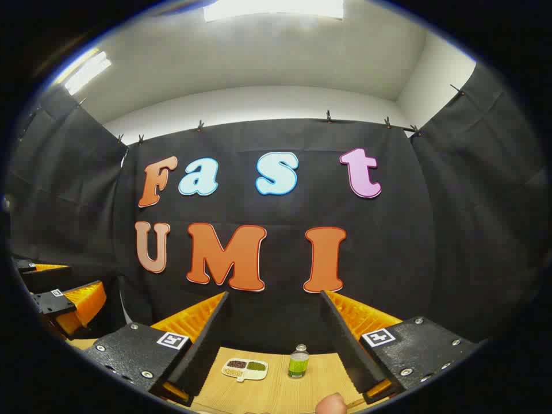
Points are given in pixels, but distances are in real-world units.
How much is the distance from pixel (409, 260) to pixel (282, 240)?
about 58.5 centimetres
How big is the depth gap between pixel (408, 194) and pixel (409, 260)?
about 9.8 centimetres
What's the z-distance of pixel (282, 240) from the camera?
about 72.7 centimetres
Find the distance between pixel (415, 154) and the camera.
about 79.1 centimetres
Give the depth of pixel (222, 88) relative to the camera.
about 200.3 centimetres
